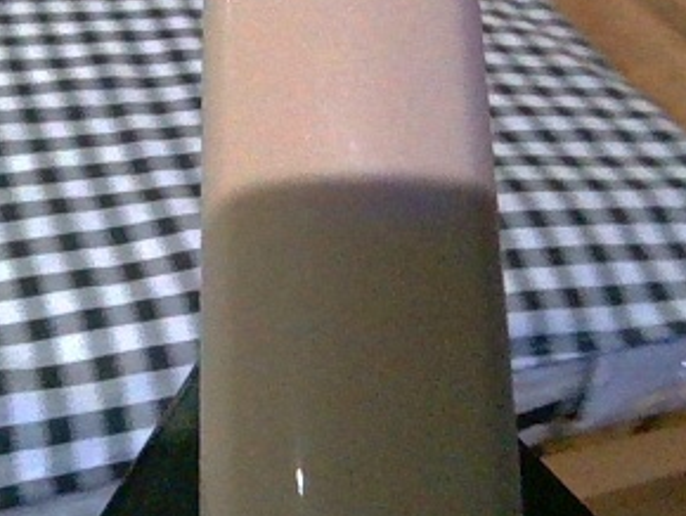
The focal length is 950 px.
whats closer to the camera pixel <27, 119> or pixel <154, 474>
(1) pixel <27, 119> (2) pixel <154, 474>
Answer:
2
Do you think pixel <128, 226> or pixel <379, 254> is closer to the camera?
(1) pixel <128, 226> (2) pixel <379, 254>
Answer:
2
Find the distance between pixel <280, 299> and the camera.
(1) 7 cm (2) 13 cm
Answer:
1
What's the distance from my viewpoint to pixel <145, 39>?
(1) 16 cm (2) 29 cm (3) 51 cm
Answer:
3
